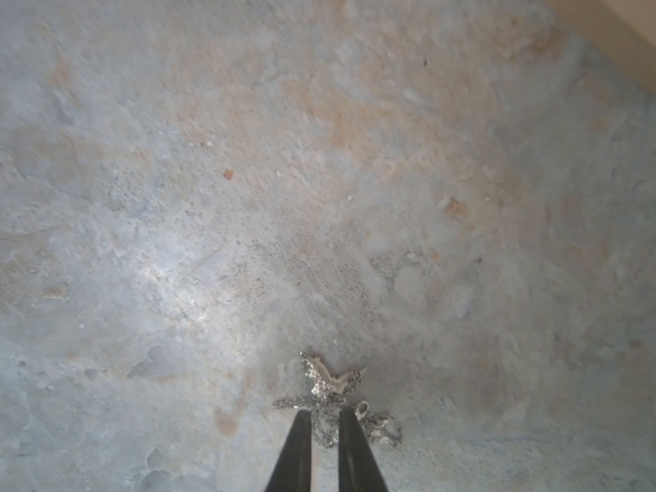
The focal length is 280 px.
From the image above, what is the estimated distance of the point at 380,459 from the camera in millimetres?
117

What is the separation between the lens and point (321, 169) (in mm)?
111

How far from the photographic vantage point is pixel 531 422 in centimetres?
11.8

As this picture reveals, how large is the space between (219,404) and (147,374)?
0.032 metres

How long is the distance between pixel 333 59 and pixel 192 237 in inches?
3.31

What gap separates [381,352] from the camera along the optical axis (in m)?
0.115

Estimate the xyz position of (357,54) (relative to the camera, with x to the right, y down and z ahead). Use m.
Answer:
(0.011, -0.067, 0.109)

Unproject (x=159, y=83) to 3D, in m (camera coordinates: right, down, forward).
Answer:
(-0.064, -0.057, 0.108)

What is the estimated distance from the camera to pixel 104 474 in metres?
0.116

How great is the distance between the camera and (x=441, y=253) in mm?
113

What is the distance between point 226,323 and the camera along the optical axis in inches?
4.45

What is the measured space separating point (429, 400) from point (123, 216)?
0.144m

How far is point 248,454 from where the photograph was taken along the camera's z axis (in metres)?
0.116

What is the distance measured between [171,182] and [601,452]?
211 mm

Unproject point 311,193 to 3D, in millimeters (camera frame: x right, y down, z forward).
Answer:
(-7, -19, 111)

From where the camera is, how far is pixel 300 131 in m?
0.110

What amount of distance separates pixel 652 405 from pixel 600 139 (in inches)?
4.26

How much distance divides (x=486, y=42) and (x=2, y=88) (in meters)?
0.184
